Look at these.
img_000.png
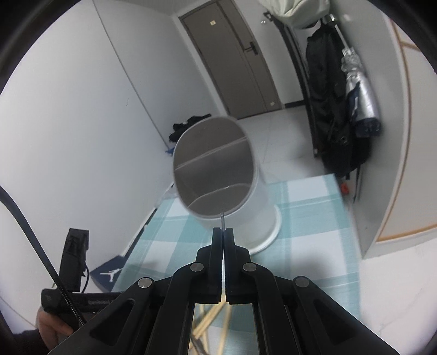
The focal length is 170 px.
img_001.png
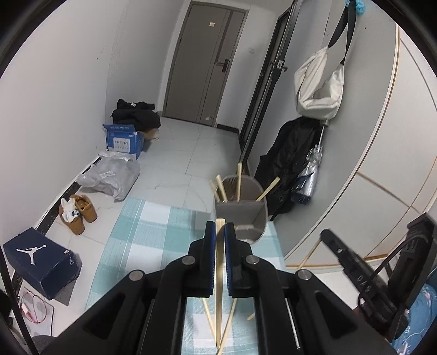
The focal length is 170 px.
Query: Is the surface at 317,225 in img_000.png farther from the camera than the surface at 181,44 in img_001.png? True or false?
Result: False.
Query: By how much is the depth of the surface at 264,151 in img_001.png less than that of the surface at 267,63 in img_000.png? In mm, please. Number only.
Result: 574
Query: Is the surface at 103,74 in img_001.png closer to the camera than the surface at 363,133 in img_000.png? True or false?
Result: False.
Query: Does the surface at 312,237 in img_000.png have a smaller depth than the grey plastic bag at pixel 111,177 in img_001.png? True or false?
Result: True.
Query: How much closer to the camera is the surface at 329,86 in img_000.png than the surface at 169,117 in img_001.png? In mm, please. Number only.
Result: 2142
